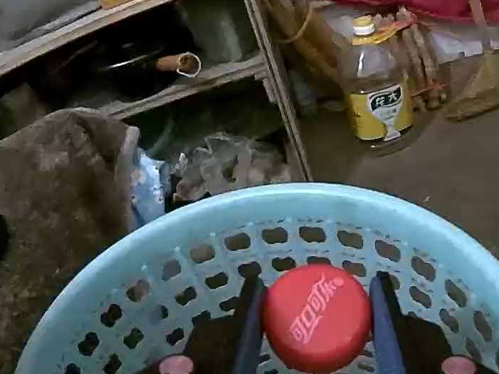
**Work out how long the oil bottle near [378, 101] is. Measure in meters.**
Around 0.327 meters, longest side.

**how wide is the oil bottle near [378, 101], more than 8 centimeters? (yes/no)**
Yes.

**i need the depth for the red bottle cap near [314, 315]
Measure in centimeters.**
11.3 centimeters from the camera.

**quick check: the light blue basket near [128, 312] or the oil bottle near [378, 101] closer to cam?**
That's the light blue basket.

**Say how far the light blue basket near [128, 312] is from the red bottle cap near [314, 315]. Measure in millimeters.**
Estimated: 177 millimeters.

